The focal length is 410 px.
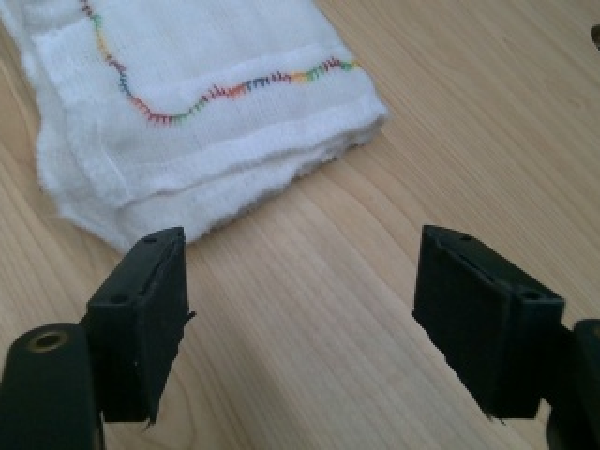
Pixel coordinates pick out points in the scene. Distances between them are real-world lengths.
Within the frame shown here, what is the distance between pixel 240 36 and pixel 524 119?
18.0cm

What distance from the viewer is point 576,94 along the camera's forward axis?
282 millimetres

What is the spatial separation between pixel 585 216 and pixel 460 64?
113mm

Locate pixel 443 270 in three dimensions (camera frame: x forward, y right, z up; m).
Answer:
(0.089, 0.030, -0.010)

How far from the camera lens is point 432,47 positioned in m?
0.258

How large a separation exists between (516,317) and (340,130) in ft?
0.406

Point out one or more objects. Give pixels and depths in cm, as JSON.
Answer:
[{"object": "cloth", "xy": [192, 104], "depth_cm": 15.8}]

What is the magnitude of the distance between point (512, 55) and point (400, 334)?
21.8 centimetres

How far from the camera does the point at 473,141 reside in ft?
0.761

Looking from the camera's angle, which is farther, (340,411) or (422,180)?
(422,180)

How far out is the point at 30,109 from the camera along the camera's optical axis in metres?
0.158

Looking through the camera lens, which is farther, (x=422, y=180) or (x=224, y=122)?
(x=422, y=180)

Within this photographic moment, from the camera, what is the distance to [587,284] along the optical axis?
0.692 feet

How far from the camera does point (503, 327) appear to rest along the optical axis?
72 mm

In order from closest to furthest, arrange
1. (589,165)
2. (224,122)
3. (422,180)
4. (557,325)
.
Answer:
(557,325)
(224,122)
(422,180)
(589,165)

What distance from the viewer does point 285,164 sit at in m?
0.168

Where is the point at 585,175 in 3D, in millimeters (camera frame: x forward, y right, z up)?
(248, 164, 29)

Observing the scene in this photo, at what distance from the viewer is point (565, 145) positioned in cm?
25.5
